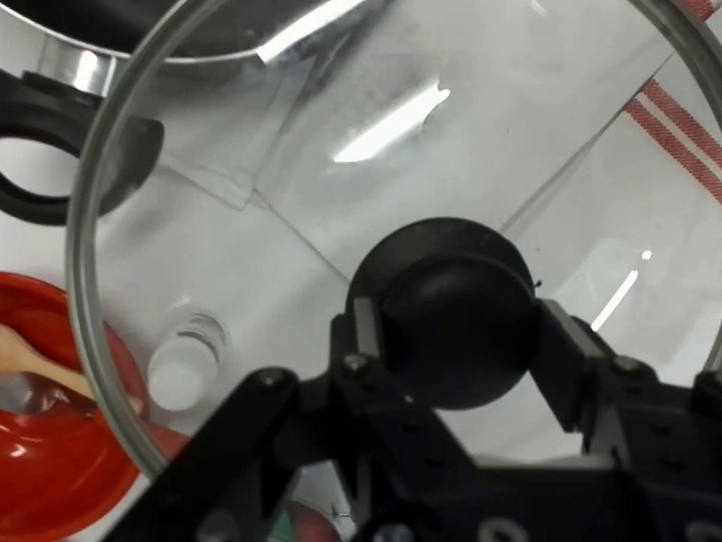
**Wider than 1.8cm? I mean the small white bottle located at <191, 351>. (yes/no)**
yes

